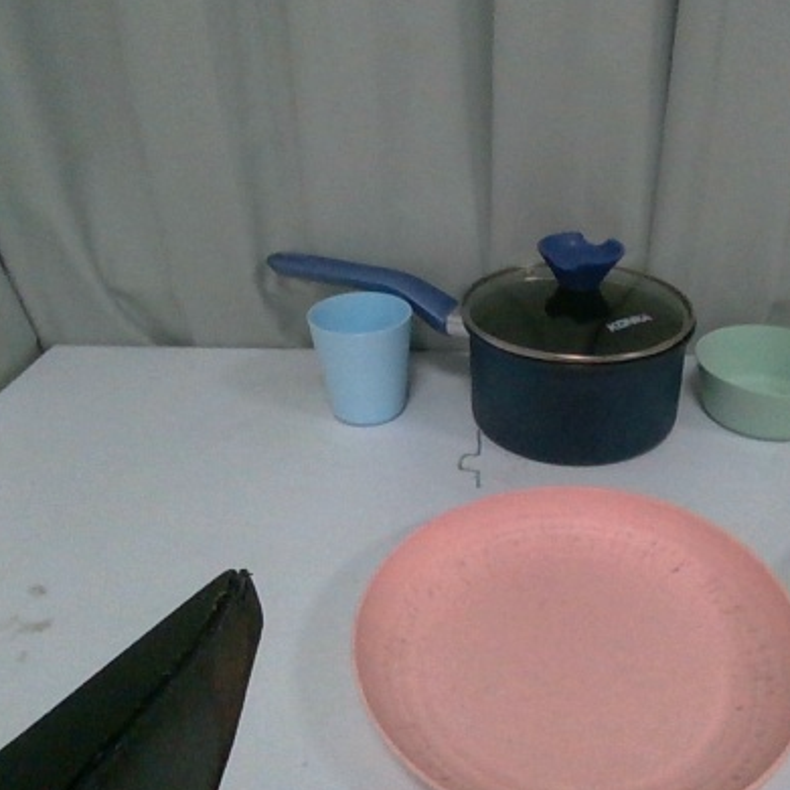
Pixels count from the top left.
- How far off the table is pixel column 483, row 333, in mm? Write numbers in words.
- ninety-two millimetres
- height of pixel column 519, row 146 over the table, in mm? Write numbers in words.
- one hundred ninety-three millimetres
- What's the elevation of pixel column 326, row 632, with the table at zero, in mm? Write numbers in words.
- zero millimetres
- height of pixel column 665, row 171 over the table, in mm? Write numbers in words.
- one hundred seventy-six millimetres
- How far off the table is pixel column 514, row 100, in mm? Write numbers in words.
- two hundred twenty-six millimetres
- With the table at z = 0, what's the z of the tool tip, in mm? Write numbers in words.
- two hundred seventy-three millimetres
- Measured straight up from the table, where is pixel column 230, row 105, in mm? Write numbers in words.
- two hundred nineteen millimetres
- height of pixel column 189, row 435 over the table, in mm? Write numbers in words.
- zero millimetres
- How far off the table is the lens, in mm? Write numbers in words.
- three hundred forty-five millimetres
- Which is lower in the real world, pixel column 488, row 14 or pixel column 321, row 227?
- pixel column 321, row 227
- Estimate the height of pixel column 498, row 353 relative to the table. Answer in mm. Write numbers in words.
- eighty-three millimetres
